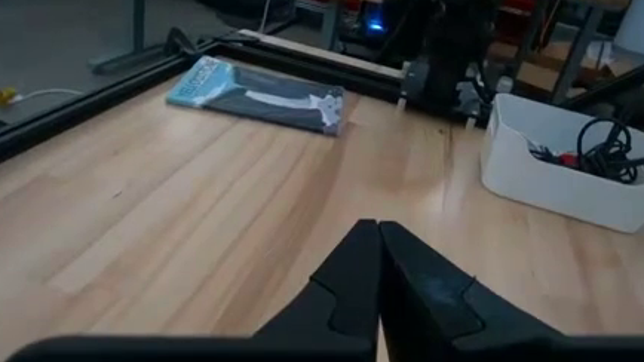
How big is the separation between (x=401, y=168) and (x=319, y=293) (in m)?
0.494

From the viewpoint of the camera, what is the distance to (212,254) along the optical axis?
0.373 metres

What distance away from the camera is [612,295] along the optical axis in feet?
1.378

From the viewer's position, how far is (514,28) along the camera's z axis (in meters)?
3.206

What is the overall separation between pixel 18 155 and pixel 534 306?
465 mm

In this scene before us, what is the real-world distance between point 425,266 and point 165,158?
43.5cm

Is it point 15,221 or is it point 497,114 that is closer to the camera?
point 15,221

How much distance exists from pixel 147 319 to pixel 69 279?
0.208 ft

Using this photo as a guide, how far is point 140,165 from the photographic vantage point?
18.07 inches

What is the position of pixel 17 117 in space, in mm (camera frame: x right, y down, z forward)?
(-1386, -288, 2209)

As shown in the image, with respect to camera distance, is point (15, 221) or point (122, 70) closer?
point (15, 221)

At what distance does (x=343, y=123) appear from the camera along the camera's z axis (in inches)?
24.95

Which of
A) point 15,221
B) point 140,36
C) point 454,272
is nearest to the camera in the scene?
point 454,272

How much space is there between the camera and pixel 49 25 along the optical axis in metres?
3.298

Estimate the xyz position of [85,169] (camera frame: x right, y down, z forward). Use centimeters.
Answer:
(-21.2, -1.0, 43.7)

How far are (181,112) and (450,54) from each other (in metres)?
0.386

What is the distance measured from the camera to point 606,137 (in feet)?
1.897

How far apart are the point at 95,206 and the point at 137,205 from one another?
0.103 feet

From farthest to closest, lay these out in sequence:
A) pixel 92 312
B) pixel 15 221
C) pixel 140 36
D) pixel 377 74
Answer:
pixel 140 36
pixel 377 74
pixel 15 221
pixel 92 312

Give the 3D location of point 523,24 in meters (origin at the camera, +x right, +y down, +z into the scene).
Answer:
(1.376, -1.070, 3.188)

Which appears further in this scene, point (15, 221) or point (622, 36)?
point (622, 36)

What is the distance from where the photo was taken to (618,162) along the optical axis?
543 mm

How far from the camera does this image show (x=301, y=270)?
0.375 m
